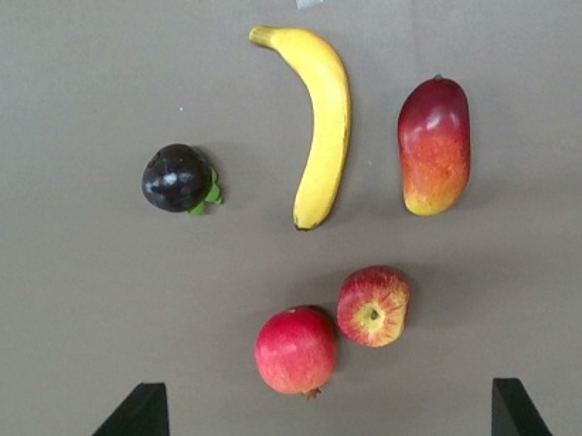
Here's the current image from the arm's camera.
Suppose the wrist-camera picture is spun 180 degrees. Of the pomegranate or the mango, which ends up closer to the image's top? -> The pomegranate
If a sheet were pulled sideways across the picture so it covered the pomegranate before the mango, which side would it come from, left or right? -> Left
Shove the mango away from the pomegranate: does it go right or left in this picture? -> Right
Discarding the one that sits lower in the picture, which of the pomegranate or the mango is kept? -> The mango
